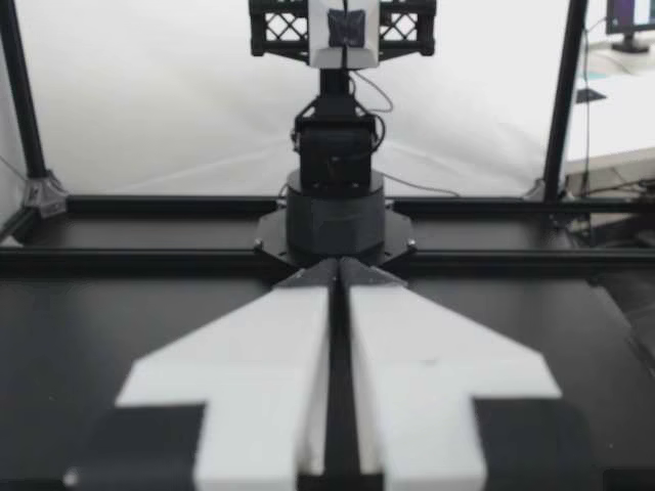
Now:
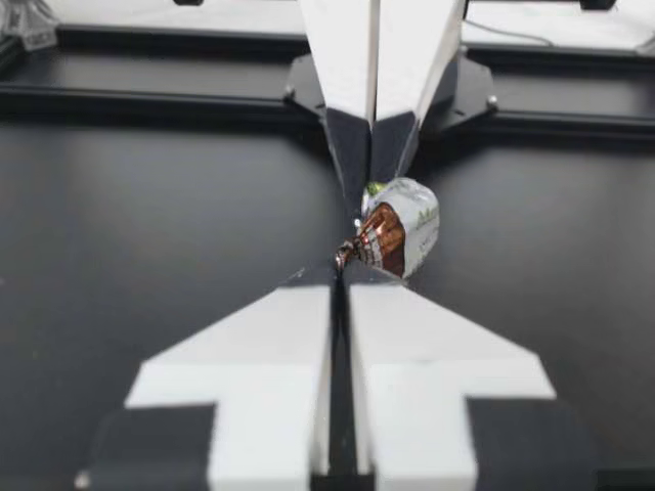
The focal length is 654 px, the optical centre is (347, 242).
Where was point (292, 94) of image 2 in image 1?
[260, 245]
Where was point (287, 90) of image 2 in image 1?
[256, 242]
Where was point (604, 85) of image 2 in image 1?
[497, 225]
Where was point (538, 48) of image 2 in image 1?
[447, 199]
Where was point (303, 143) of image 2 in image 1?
[270, 282]
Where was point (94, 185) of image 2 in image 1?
[113, 323]
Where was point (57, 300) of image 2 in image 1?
[97, 407]
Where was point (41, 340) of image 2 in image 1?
[89, 436]
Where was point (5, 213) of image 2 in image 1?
[46, 347]
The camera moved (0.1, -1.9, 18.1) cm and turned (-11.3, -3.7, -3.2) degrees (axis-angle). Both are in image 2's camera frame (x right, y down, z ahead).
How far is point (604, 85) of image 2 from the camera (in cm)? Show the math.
Same point in image 1: (497, 225)
Lens distortion: small
With the camera's turn undone = (497, 225) rotated by (11.3, 3.7, 3.2) degrees = (551, 102)
Parallax in x = 551 - 604 = -53 px
Pixels from centre = 551 - 347 = 204 px
Depth = (focal length * move right - pixels from centre * move ahead) / parallax = (654 * 0.1 - 204 * 18.1) / (-53) = (65.4 - 3692.4) / (-53) = -3627 / (-53) = 68.4 cm
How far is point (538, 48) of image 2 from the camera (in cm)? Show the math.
Same point in image 1: (447, 199)
Lens distortion: small
With the camera's turn undone = (447, 199) rotated by (11.3, 3.7, 3.2) degrees = (501, 72)
Parallax in x = 501 - 538 = -37 px
Pixels from centre = 501 - 347 = 154 px
Depth = (focal length * move right - pixels from centre * move ahead) / parallax = (654 * 0.1 - 154 * 18.1) / (-37) = (65.4 - 2787.4) / (-37) = -2722 / (-37) = 73.6 cm
